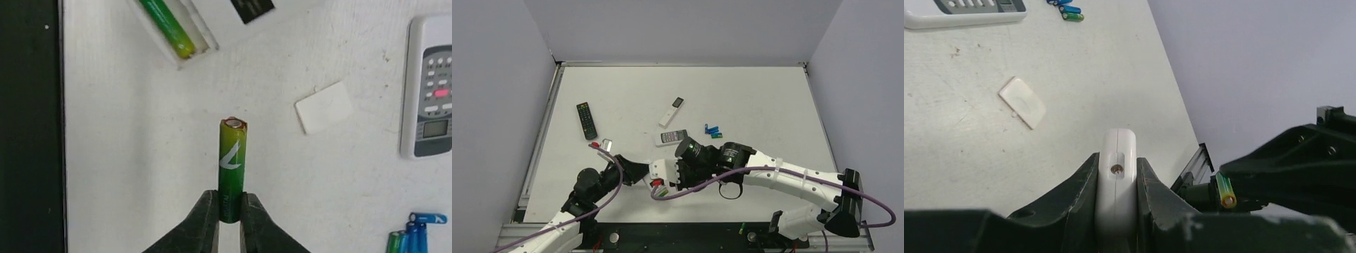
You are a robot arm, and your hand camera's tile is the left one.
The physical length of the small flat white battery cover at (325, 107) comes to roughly 5.0 cm.
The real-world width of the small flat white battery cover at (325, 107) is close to 3.3 cm.
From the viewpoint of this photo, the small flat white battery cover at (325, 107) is 31.6 cm away.
